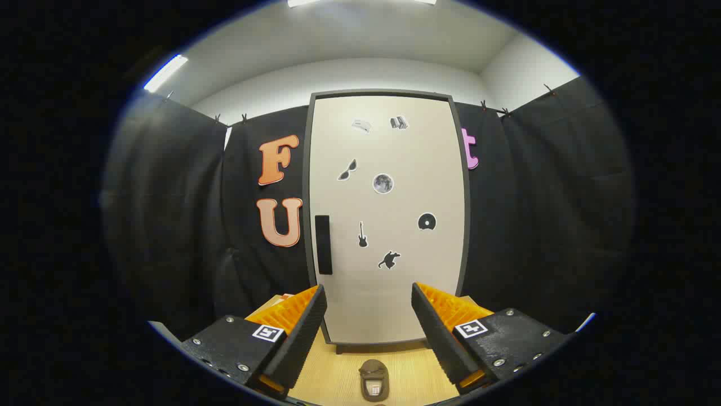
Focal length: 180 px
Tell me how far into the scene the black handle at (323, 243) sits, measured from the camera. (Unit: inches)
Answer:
Approx. 13.5 in.
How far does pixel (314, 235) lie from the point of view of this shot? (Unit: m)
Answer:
Approx. 0.356 m.
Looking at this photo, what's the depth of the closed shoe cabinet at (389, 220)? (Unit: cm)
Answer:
Approx. 35.3 cm.
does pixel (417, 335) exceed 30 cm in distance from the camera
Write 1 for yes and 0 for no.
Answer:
1
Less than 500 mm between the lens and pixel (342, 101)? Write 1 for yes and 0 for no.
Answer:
1
